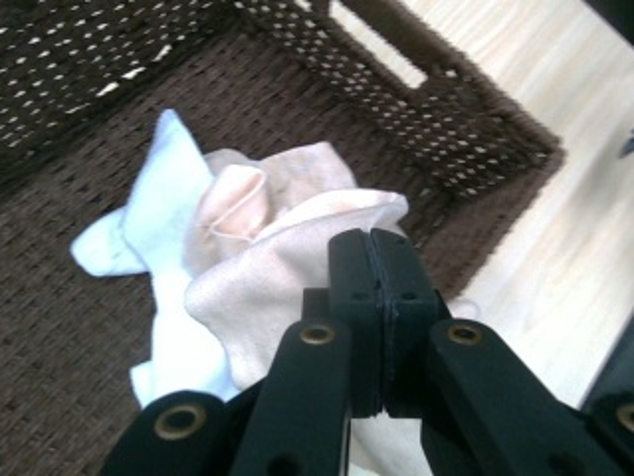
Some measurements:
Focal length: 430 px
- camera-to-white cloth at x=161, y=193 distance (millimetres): 275
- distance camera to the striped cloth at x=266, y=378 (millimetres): Not in the image
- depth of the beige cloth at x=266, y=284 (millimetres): 142
